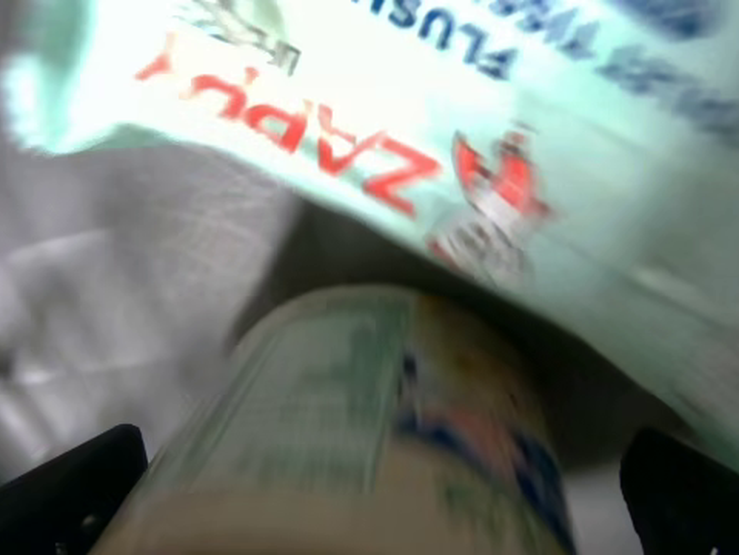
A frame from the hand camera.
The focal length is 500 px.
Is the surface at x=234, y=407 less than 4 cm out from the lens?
nope
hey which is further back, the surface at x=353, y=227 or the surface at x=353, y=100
the surface at x=353, y=227
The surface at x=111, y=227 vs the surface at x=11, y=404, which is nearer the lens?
the surface at x=111, y=227
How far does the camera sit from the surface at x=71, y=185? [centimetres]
10.1 cm
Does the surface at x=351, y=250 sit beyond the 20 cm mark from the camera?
nope
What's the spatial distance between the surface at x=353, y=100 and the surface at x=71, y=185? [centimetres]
7.6 cm
